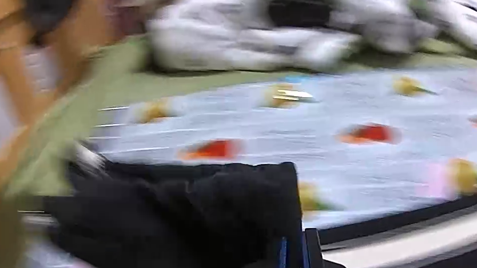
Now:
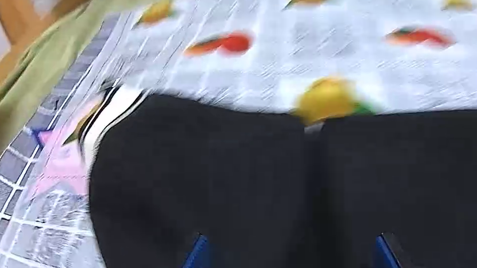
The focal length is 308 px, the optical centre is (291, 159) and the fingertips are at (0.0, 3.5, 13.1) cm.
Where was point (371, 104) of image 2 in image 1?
[331, 204]
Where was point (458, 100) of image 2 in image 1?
[398, 192]
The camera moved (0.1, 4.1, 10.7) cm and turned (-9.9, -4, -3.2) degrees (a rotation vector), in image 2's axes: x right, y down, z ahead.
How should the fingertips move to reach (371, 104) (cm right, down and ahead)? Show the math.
Same point in image 1: (331, 204)
Lens distortion: too large to triangulate
Estimated depth ~ 26.4 cm
Right of the camera ~ 7.0 cm
Down from the camera ~ -4.9 cm
Offset = (right, down, depth) - fingertips = (7.0, -4.9, 26.4) - (0.0, 3.5, 13.1) = (7.0, -8.4, 13.3) cm
Would closing now pinch that exact spot? no
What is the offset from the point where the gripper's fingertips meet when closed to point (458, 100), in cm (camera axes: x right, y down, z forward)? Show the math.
Same point in image 1: (398, 192)
Lens distortion: too large to triangulate
Estimated depth ~ 26.3 cm
Right of the camera ~ 16.1 cm
Down from the camera ~ -5.8 cm
Offset = (right, down, depth) - fingertips = (16.1, -5.8, 26.3) - (0.0, 3.5, 13.1) = (16.1, -9.3, 13.2) cm
Would closing now pinch that exact spot? no
